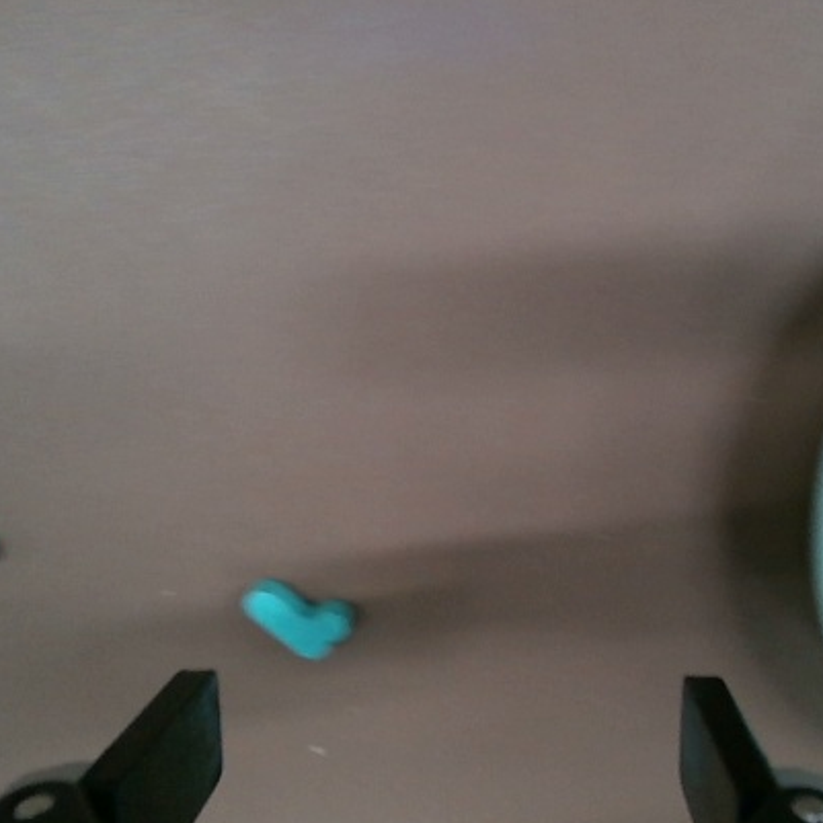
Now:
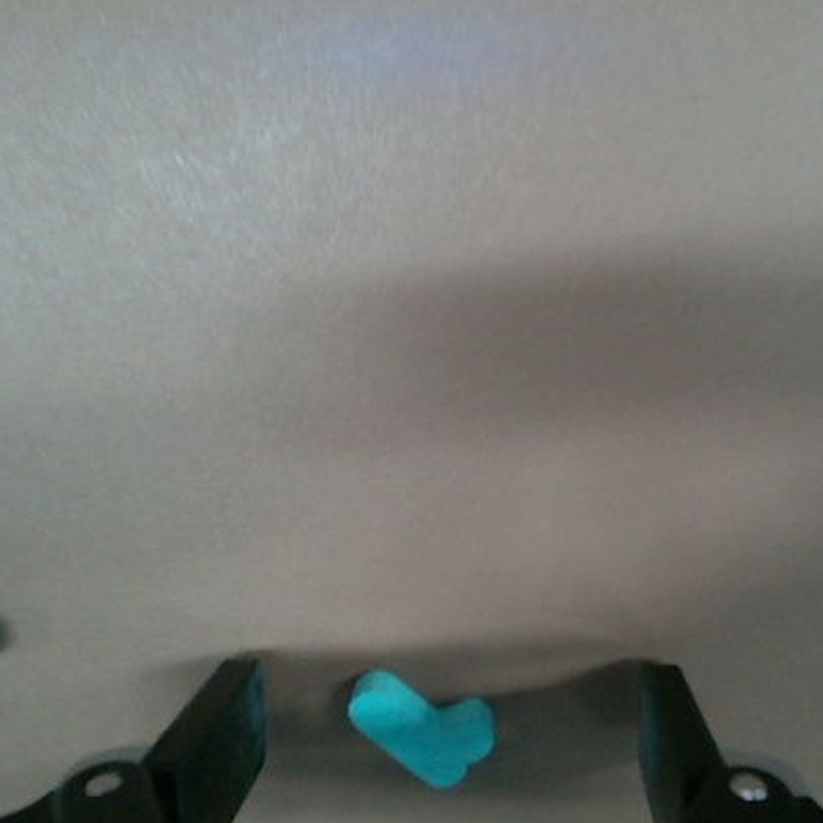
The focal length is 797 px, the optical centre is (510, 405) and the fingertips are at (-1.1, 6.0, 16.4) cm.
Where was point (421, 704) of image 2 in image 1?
[300, 604]
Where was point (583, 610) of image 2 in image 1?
[430, 534]
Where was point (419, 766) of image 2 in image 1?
[295, 643]
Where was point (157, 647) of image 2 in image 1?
[118, 559]
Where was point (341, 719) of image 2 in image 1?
[239, 613]
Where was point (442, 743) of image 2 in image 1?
[313, 630]
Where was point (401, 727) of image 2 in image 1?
[283, 619]
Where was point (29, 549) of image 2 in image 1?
[26, 484]
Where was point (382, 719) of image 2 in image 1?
[269, 614]
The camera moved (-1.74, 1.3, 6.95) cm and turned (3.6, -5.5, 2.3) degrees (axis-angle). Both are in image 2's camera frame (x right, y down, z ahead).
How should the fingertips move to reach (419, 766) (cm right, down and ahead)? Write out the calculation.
In image 1: (295, 643)
Lens distortion: small
Corrected for the turn = (295, 643) rotated by (-3.6, 5.5, -2.3) degrees = (382, 700)
Disparity in y = 700 - 766 = -66 px
Pixels from centre = 700 - 405 = 295 px
Depth = (focal length * move down - pixels from centre * move ahead) / disparity = (797 * 1.3 - 295 * 6.95) / (-66) = (1036.1 - 2050.25) / (-66) = -1014.15 / (-66) = 15.4 cm
Right of the camera = (x - centre x) * depth / focal length = (419 - 510) * 15.4 / 797 = -1.8 cm
Down from the camera = (y - centre y) * depth / focal length = (766 - 405) * 15.4 / 797 = 7.0 cm
Offset = (right, down, depth) - fingertips = (-1.8, 7.0, 15.4) - (-1.1, 6.0, 16.4) = (-0.7, 1.0, -1.0) cm
Between the fingers? yes
